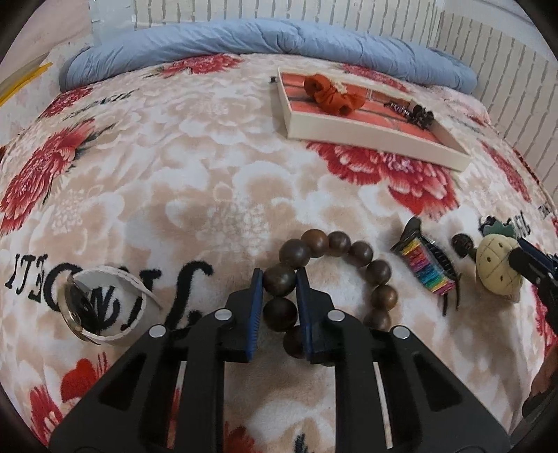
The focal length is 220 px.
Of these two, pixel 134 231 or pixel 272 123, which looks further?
pixel 272 123

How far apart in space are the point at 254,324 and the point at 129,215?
146mm

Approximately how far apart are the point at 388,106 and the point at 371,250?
0.40 metres

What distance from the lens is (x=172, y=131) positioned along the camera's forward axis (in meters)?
0.23

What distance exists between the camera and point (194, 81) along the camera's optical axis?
1.160ft

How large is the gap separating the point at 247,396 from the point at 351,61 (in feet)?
3.06

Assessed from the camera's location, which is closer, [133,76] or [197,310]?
[197,310]

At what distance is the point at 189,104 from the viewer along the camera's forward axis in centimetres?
27.7

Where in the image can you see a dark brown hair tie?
(462, 242)

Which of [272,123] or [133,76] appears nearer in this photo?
[272,123]

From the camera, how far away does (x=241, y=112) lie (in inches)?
10.63

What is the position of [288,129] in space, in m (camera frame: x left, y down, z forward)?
(-0.011, -0.104, 0.228)

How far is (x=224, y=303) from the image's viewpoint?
0.12 m

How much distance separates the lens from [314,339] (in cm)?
6.7

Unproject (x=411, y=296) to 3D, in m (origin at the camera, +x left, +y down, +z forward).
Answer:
(-0.102, 0.057, 0.136)

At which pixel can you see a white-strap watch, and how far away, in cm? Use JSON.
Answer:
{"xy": [101, 303], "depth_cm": 11.0}

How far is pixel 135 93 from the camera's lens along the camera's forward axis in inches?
13.10

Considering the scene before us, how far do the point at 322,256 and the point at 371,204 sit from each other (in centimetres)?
8.0

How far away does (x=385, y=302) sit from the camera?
4.82 inches

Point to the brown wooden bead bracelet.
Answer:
[352,251]
